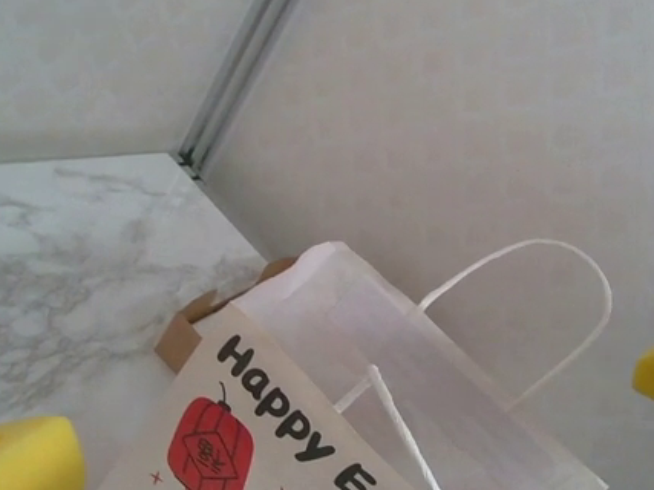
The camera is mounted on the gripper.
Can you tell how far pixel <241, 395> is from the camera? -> I'd estimate 27.0 cm.
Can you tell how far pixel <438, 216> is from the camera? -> I'd estimate 70.4 cm.
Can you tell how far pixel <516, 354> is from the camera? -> I'd estimate 67.6 cm.
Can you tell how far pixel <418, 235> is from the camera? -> I'd estimate 72.4 cm.
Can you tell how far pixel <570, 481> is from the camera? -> I'd estimate 32.4 cm.
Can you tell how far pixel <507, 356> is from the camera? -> I'd estimate 68.4 cm.
